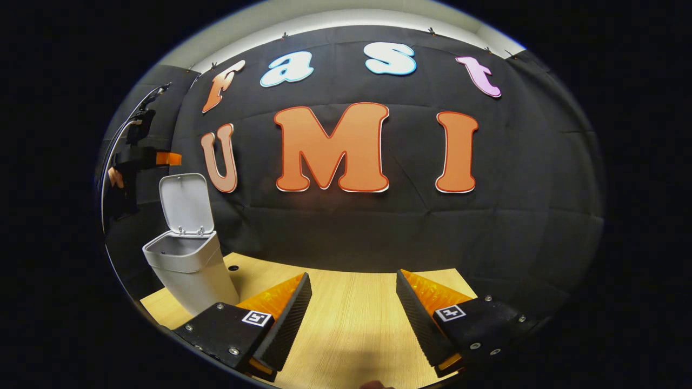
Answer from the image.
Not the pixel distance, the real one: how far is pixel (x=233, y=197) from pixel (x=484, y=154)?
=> I get 97.9 centimetres.
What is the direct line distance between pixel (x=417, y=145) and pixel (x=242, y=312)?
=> Best guess: 54.8 centimetres.
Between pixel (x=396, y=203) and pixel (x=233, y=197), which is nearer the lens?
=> That's pixel (x=396, y=203).
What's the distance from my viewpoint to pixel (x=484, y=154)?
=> Approximately 42.7 centimetres.
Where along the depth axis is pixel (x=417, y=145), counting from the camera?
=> I'd estimate 46.2 centimetres.
